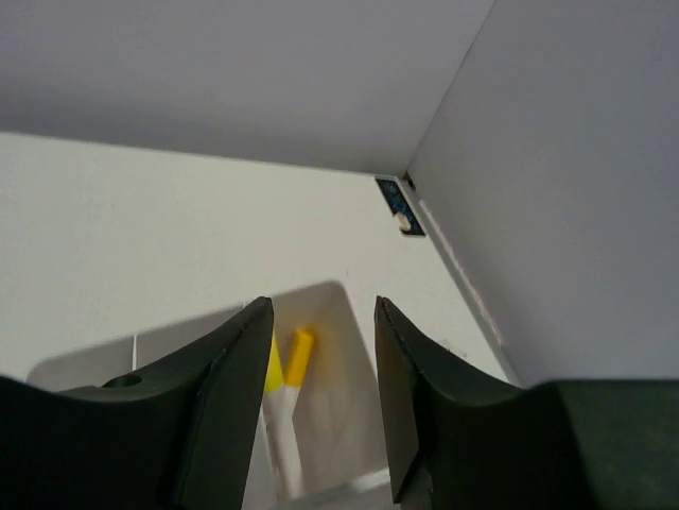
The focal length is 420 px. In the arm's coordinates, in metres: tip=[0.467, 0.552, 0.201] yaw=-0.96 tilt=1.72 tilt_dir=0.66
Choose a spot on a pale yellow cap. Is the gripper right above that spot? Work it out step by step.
Pale yellow cap: pixel (302, 340)
Spot straight below the gripper: (235, 480)
Error right in the picture ≈ 0.011 m
Error up in the picture ≈ 0.041 m
Picture right, in the arm's axes = (cos(yaw), sin(yaw)) = (cos(-0.96), sin(-0.96)) = (0.574, -0.819)
Picture up, in the arm's axes = (-sin(yaw), cos(yaw)) = (0.819, 0.574)
Move = error right × picture right + error up × picture up = 0.011 × (0.574, -0.819) + 0.041 × (0.819, 0.574) = (0.040, 0.015) m
Target = tip + move = (0.467, 0.552) + (0.040, 0.015) = (0.507, 0.567) m
Length of the move = √(0.040² + 0.015²) = 0.043 m
Lined up (within 0.02 m)? 0.043 ≥ 0.02, so no
